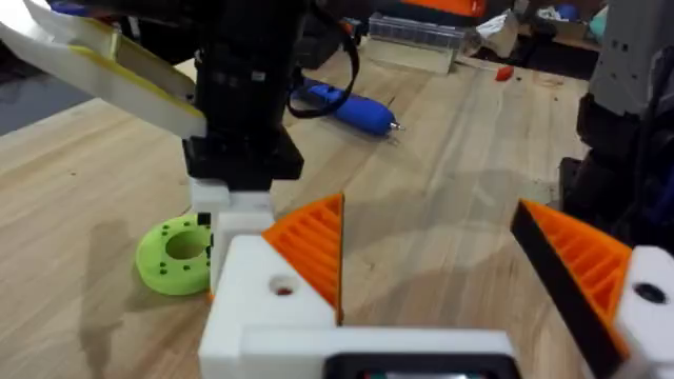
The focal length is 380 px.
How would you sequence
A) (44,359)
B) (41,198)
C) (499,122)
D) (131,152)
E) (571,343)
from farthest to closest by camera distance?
(499,122)
(131,152)
(41,198)
(571,343)
(44,359)

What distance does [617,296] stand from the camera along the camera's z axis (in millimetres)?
141

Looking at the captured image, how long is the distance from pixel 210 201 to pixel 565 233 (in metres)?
0.20

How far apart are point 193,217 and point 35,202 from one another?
18.9 cm

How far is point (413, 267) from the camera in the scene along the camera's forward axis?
379mm

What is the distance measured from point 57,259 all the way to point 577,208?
21.65 inches

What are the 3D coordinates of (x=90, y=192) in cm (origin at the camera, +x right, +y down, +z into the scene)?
(-28.0, -0.1, 44.0)

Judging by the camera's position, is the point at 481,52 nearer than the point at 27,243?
No

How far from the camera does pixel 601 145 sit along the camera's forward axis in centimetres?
38.3

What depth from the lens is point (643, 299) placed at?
0.448 ft

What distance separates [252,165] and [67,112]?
491 millimetres

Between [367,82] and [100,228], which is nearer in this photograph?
[100,228]

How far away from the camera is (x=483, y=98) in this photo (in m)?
0.72

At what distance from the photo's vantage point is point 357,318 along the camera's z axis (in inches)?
12.97

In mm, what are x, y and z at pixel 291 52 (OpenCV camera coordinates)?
(-27, -90, 245)

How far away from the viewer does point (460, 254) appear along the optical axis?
1.305 feet

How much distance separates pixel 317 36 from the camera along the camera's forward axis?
75.5 centimetres

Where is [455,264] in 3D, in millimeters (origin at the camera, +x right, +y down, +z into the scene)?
(122, 72, 387)

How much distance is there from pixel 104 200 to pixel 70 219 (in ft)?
0.13

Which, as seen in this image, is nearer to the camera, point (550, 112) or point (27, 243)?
point (27, 243)

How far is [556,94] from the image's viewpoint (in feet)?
2.49

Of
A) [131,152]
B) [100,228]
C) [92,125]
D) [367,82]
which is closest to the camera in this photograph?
[100,228]

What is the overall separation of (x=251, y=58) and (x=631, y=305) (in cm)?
22.3
